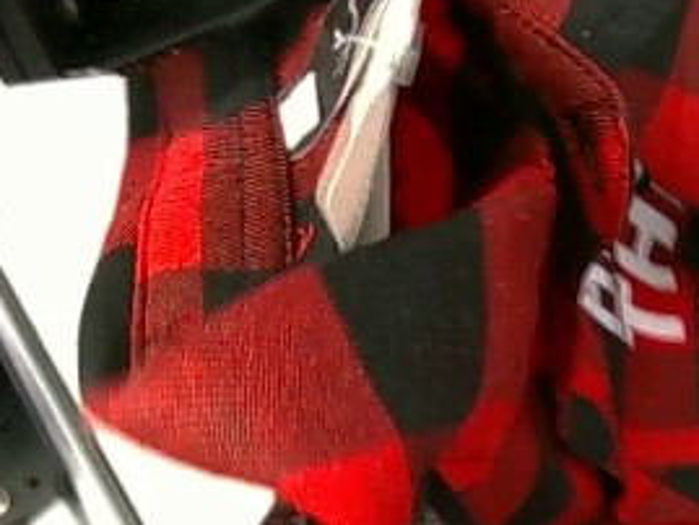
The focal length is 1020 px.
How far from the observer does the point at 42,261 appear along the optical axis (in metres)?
0.588

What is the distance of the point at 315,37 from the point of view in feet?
0.547

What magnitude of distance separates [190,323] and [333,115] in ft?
0.122

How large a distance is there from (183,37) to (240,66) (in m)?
0.010

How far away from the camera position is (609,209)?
21.0 centimetres

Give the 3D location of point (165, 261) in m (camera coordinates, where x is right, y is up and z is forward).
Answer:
(-0.026, 0.000, 0.147)

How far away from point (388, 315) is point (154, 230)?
4.1 cm

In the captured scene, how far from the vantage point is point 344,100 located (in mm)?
149

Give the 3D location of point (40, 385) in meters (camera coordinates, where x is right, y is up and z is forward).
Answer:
(-0.162, -0.065, 0.534)

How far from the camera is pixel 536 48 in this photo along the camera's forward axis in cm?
18.4

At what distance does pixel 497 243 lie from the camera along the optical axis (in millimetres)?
146

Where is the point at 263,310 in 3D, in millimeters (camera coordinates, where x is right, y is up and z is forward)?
(-11, -6, 128)

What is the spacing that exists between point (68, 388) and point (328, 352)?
439 mm

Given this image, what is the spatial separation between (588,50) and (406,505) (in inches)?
3.96

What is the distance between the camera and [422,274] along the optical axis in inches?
5.30

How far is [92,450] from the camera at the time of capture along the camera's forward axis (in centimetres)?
50.9

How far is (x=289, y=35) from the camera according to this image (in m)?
0.174
